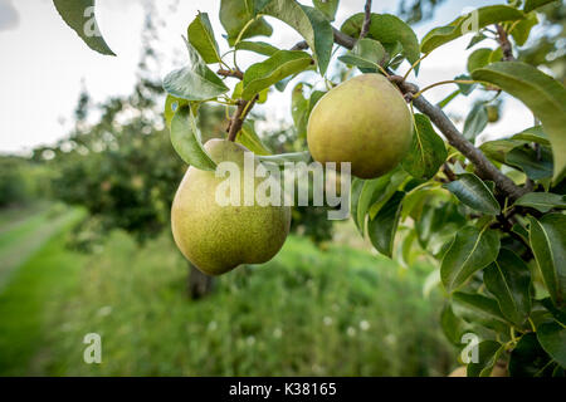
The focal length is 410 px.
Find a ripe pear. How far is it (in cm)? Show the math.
Location: (225, 222)
Edge pixels: (191, 166), (252, 263)
Size in pixels = √((252 - 191)² + (263 - 166)²) = 115 px
True size ≈ 7.7 cm
Distance = focal length × true size / size in pixels = 410 × 7.7 / 115 = 27.5 cm
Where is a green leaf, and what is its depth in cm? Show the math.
Location: (468, 24)
Edge pixels: (420, 44), (515, 8)
Size in pixels = √((515 - 420)² + (44 - 8)²) = 102 px
True size ≈ 5.7 cm
Distance = focal length × true size / size in pixels = 410 × 5.7 / 102 = 22.9 cm
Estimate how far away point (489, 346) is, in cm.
31.6
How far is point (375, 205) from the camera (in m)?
0.328
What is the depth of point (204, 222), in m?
0.271
